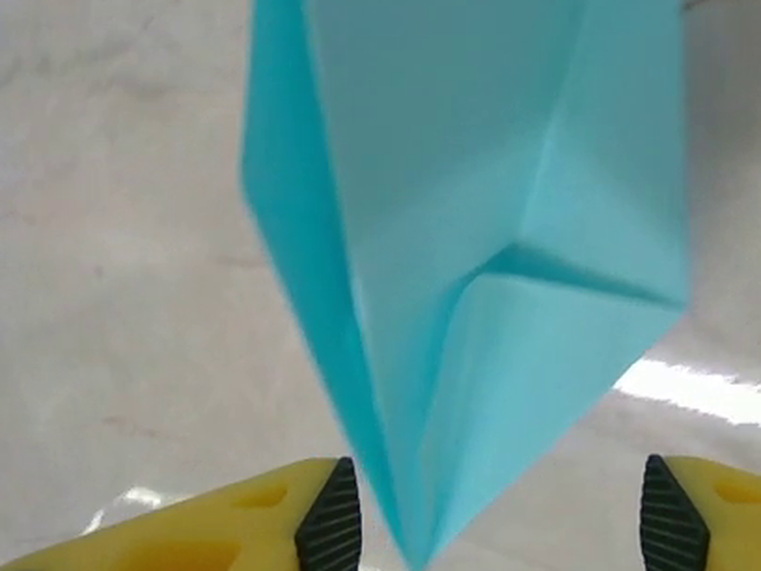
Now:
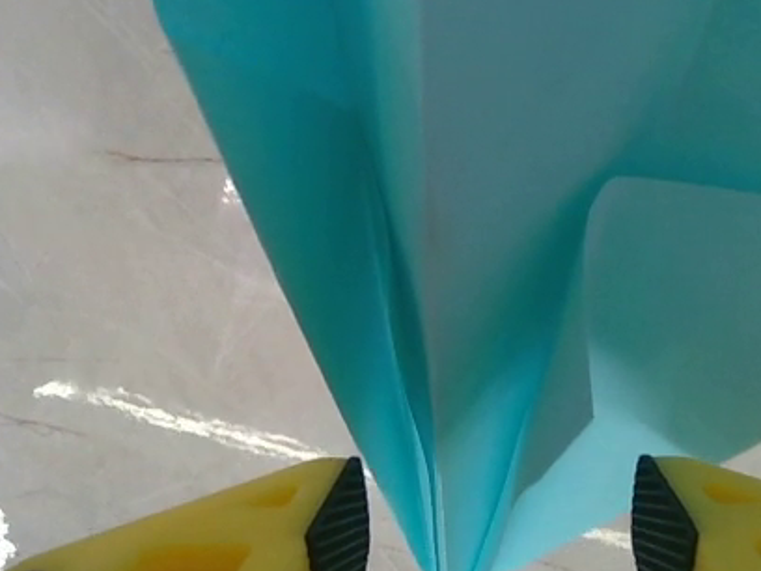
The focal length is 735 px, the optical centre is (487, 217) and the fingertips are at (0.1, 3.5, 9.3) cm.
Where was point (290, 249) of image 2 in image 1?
[314, 316]
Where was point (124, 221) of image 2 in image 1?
[220, 300]
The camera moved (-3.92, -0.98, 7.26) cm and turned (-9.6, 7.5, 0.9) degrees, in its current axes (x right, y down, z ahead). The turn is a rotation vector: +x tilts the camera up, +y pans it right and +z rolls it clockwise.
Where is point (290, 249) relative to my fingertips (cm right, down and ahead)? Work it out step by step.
In image 1: (314, 316)
Lens distortion: small
Without the rotation = (314, 316) rotated by (9.6, -7.5, -0.9) degrees = (211, 197)
Disparity in x = 211 − 290 = -79 px
Pixels from centre = 211 − 487 = -276 px
Depth = (focal length × move right − pixels from centre × move ahead) / disparity = (735 × (-3.92) − (-276) × 7.26) / (-79) = (-2881.2 − (-2003.76)) / (-79) = -877.44 / (-79) = 11.1 cm
Right of the camera = (x − centre x) × depth / focal length = (290 − 487) × 11.1 / 735 = -3.0 cm
Down from the camera = (y − centre y) × depth / focal length = (249 − 217) × 11.1 / 735 = 0.5 cm
Offset = (right, down, depth) − fingertips = (-3.0, 0.5, 11.1) − (0.1, 3.5, 9.3) = (-3.1, -3.0, 1.8) cm
Between the fingers? no
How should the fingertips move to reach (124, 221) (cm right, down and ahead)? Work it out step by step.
In image 1: (220, 300)
Lens distortion: small
Without the rotation = (220, 300) rotated by (9.6, -7.5, -0.9) degrees = (107, 183)
Disparity in y = 183 − 221 = -38 px
Pixels from centre = 183 − 217 = -34 px
Depth = (focal length × move down − pixels from centre × move ahead) / disparity = (735 × (-0.98) − (-34) × 7.26) / (-38) = (-720.3 − (-246.84)) / (-38) = -473.46 / (-38) = 12.5 cm
Right of the camera = (x − centre x) × depth / focal length = (124 − 487) × 12.5 / 735 = -6.2 cm
Down from the camera = (y − centre y) × depth / focal length = (221 − 217) × 12.5 / 735 = 0.1 cm
Offset = (right, down, depth) − fingertips = (-6.2, 0.1, 12.5) − (0.1, 3.5, 9.3) = (-6.3, -3.4, 3.2) cm
Between the fingers? no
